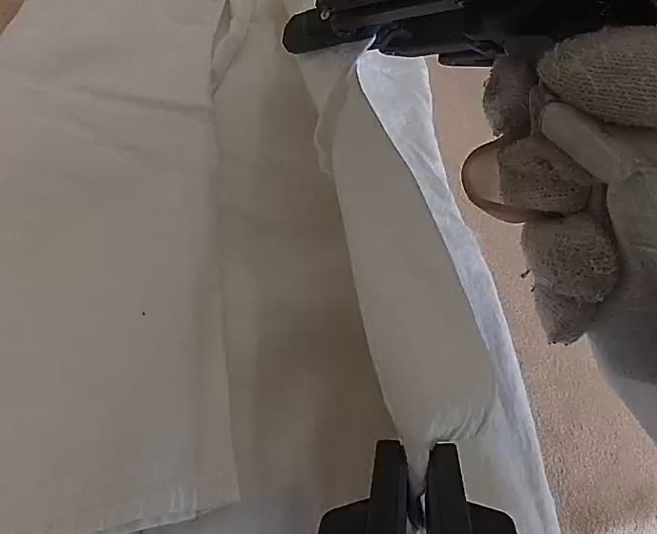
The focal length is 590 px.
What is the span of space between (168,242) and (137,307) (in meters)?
0.024

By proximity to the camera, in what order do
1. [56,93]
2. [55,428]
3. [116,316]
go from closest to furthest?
[55,428] → [116,316] → [56,93]

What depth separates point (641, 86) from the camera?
116 mm

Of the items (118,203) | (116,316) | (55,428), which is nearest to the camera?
(55,428)

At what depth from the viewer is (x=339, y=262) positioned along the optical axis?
0.741 ft

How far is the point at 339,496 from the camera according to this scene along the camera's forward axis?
0.531 ft

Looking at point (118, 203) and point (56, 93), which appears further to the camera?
point (56, 93)

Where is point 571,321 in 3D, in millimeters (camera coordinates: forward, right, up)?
(151, 67, -15)

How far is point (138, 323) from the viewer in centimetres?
15.4

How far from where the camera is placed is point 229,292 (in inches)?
7.28

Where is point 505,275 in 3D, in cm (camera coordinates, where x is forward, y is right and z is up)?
(27.3, 8.5, -0.4)

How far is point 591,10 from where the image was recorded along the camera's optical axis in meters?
0.130

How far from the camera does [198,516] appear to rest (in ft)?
0.448

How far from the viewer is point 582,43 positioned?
12.3cm

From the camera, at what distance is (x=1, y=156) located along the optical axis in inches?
6.40

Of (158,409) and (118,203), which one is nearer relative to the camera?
(158,409)

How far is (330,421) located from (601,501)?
5.04 inches

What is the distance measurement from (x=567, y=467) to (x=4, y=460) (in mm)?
205

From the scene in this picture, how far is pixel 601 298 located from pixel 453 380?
0.148ft

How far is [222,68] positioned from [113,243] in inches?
5.43

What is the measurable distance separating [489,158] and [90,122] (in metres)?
0.136

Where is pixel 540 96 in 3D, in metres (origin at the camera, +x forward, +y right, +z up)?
(0.140, 0.054, 0.045)
